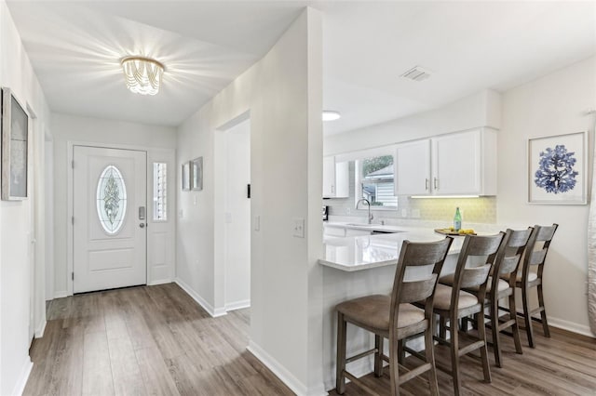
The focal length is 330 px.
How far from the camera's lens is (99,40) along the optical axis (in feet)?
7.77

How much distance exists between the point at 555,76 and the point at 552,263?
1879 mm

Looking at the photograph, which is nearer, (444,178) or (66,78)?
(66,78)

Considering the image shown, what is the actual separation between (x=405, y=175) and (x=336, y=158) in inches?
58.7

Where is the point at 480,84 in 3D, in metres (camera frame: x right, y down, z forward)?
(1.89, -1.19, 3.40)

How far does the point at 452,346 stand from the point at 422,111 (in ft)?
9.68

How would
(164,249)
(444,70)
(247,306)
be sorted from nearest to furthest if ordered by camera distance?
(444,70) → (247,306) → (164,249)

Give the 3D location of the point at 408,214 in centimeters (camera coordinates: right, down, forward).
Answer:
(158, 23, 470)

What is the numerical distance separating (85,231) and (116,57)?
2850 mm

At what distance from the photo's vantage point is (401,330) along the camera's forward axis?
72.1 inches

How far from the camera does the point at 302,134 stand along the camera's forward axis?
2.18 metres

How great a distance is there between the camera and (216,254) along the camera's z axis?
142 inches

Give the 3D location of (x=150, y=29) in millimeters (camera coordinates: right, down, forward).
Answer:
(-1013, -1160, 2244)

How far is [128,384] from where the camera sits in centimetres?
227

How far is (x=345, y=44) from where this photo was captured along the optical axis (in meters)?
2.52

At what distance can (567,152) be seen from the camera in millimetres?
3168

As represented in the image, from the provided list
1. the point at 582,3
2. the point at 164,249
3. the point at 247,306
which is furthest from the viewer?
the point at 164,249

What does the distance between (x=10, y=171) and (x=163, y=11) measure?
4.36ft

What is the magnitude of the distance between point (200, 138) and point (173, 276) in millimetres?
2278

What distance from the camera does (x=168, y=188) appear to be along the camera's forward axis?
5.06m

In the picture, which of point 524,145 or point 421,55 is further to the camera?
point 524,145

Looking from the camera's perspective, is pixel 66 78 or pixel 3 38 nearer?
pixel 3 38

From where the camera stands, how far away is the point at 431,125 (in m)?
4.10
